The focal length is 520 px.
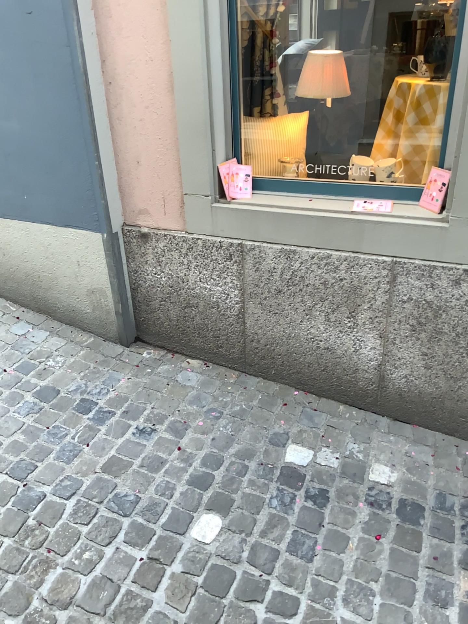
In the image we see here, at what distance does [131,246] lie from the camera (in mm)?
2451

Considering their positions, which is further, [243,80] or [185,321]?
[185,321]

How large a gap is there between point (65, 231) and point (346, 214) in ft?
4.35

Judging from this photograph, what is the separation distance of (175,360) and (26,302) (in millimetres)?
943

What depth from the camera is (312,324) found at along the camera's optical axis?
2221mm

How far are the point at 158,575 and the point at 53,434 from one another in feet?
2.49

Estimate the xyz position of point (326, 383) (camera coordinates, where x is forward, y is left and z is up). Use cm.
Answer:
(231, -42, -35)

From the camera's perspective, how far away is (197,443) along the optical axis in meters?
2.08

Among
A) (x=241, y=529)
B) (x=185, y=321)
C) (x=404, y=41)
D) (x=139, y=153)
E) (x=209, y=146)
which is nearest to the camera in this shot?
(x=241, y=529)

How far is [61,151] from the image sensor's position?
89.6 inches

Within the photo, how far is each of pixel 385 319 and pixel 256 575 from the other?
1057 millimetres

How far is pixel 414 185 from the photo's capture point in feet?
6.63

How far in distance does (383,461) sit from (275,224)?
1.03 m

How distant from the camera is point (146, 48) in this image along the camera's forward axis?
6.56 feet

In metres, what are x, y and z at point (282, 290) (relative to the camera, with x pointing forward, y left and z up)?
(2.21, -0.21, 0.06)

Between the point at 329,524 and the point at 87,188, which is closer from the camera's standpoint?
the point at 329,524

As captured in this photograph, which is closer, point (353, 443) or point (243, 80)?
point (353, 443)

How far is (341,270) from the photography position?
2061 millimetres

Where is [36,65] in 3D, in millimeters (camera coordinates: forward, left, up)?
(2133, 810, 987)

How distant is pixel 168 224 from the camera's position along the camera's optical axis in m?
2.33

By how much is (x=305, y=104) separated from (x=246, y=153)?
0.38 meters

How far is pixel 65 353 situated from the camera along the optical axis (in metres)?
2.53

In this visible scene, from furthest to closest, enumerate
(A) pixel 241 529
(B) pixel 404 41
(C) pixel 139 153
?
(B) pixel 404 41 → (C) pixel 139 153 → (A) pixel 241 529
